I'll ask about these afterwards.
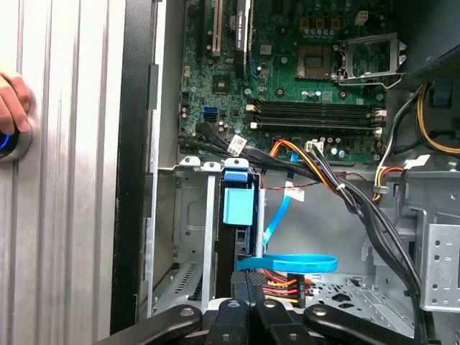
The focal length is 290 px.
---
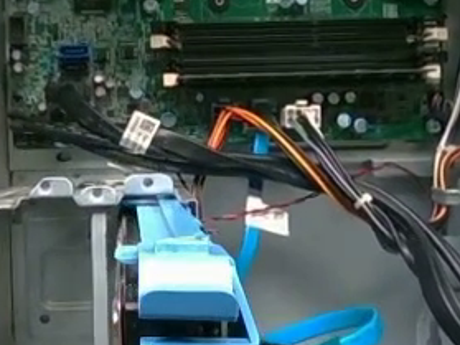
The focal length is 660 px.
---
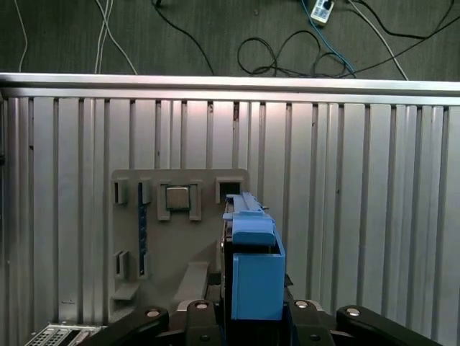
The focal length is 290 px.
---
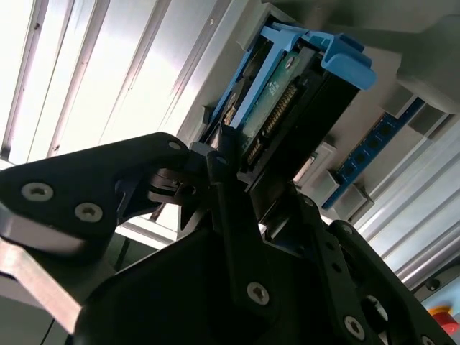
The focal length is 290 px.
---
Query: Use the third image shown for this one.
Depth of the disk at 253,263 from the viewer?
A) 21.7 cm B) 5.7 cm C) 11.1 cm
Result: C
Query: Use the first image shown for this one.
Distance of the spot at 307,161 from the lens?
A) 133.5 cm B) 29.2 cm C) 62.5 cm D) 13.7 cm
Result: B
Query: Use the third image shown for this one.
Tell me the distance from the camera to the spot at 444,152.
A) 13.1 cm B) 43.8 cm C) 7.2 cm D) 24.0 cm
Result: B
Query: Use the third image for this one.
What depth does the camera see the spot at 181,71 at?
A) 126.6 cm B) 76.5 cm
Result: A
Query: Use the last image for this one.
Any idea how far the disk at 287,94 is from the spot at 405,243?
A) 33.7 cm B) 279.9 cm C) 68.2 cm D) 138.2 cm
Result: A
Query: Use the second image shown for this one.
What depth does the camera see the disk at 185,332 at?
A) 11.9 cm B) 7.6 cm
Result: A
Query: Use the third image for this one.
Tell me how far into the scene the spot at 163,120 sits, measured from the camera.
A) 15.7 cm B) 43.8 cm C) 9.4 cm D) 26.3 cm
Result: B
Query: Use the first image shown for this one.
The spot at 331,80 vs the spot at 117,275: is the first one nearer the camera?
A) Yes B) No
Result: B
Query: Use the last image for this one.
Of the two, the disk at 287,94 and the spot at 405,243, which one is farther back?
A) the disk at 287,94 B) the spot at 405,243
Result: B
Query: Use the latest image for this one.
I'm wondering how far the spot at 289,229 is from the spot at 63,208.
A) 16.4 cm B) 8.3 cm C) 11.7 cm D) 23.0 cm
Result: B
